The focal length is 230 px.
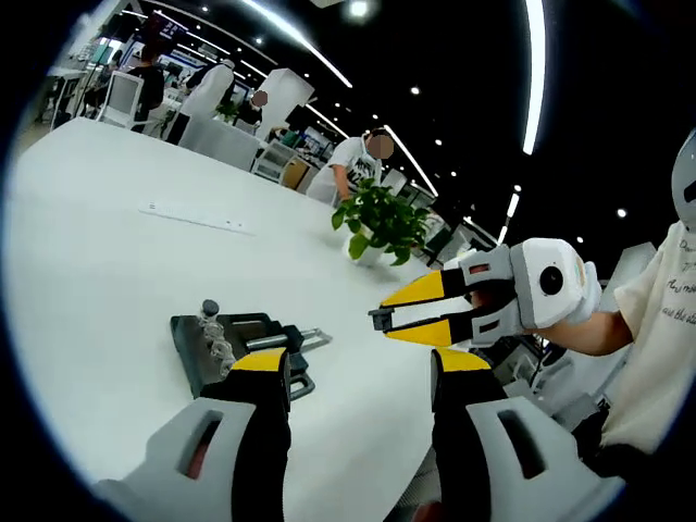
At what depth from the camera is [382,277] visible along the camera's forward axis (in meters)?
0.935

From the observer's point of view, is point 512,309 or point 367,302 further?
point 367,302

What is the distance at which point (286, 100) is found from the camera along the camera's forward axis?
3872mm

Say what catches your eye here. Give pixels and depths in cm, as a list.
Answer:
- stopper (383, 320): 15.3 cm

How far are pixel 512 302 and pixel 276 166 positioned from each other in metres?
3.124

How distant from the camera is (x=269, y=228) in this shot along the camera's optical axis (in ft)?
2.091

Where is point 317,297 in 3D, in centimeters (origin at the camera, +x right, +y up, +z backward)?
(-8.3, -9.4, -48.6)

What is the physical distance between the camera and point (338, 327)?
434 millimetres

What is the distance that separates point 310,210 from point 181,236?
0.870 metres

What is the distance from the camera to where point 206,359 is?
0.161 m

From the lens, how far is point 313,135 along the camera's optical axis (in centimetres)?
498.6

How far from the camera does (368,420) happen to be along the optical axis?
0.852 ft

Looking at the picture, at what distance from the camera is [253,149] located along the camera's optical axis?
4.058 ft

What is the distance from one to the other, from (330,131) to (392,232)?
545.1 cm

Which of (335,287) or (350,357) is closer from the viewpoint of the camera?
(350,357)

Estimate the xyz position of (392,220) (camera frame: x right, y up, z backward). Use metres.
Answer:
(0.126, 0.116, -0.784)

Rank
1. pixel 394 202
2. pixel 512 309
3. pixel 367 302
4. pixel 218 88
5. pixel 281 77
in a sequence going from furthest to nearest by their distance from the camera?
pixel 281 77
pixel 218 88
pixel 394 202
pixel 367 302
pixel 512 309

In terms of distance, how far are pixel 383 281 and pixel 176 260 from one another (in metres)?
0.733
